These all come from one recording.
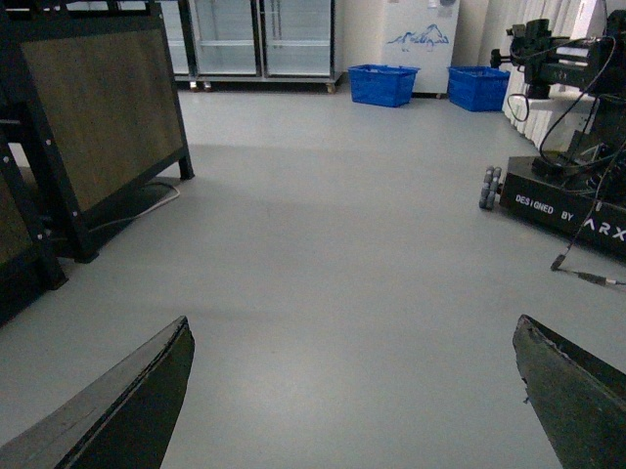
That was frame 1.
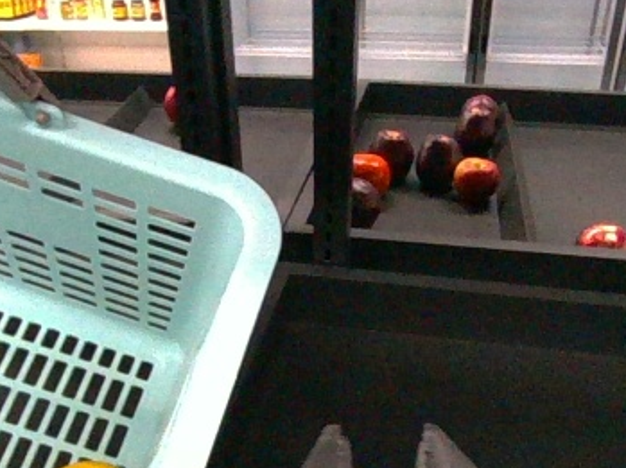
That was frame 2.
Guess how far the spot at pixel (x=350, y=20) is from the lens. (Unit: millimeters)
765 mm
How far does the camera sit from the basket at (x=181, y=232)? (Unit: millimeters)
370 mm
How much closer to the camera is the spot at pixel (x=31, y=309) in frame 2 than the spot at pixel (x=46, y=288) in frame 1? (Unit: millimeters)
540 mm
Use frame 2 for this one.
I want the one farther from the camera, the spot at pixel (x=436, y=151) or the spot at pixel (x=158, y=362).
the spot at pixel (x=436, y=151)
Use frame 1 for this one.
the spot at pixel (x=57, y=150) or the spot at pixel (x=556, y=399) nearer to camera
the spot at pixel (x=556, y=399)
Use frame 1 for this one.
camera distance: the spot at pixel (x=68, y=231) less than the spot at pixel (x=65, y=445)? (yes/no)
no
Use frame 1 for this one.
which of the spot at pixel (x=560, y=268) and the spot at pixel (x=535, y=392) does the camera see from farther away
the spot at pixel (x=560, y=268)
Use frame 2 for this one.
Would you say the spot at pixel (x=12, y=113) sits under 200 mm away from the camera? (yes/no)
no
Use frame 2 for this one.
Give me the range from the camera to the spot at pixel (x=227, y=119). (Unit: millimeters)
835 mm
